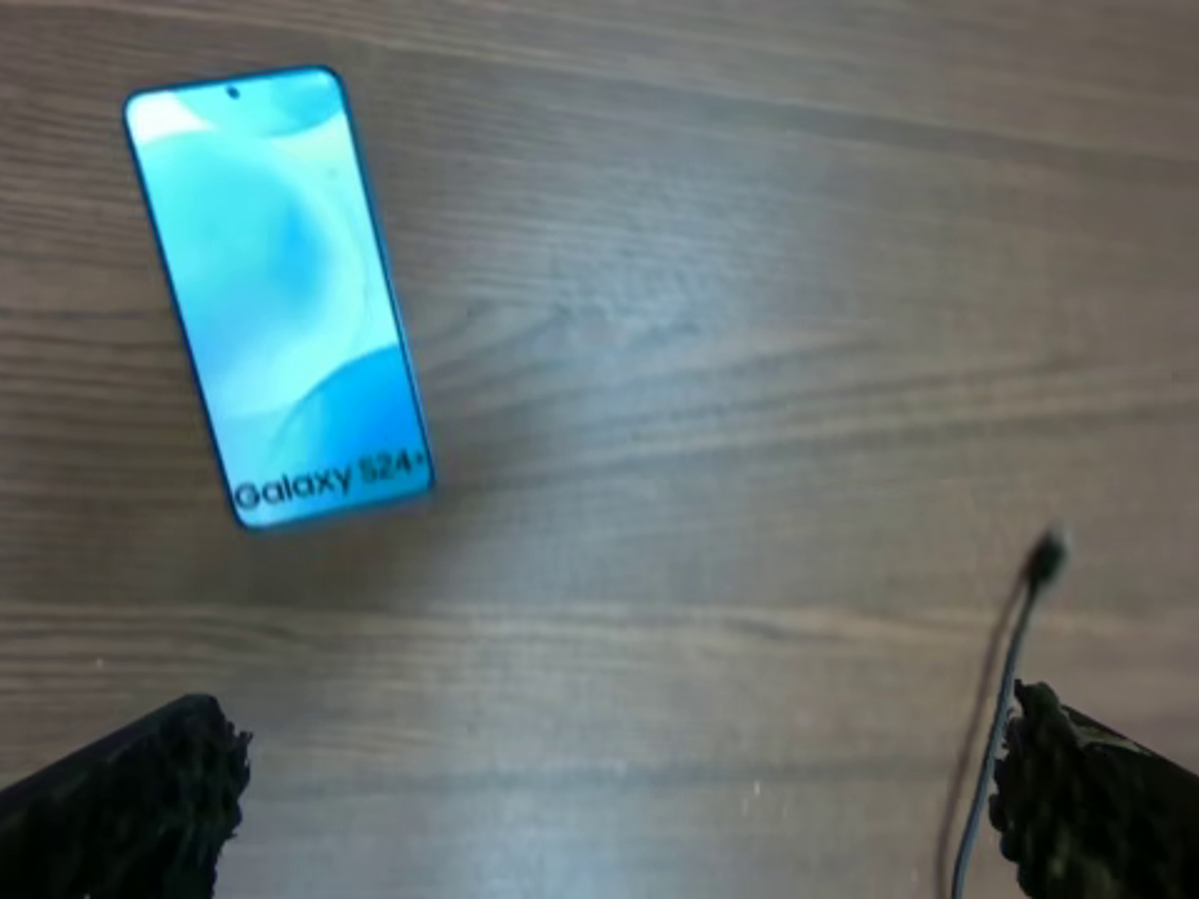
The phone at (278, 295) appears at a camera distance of 11.4 inches.
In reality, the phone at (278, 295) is 2.9 inches wide.
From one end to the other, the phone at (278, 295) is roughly 6.1 inches.
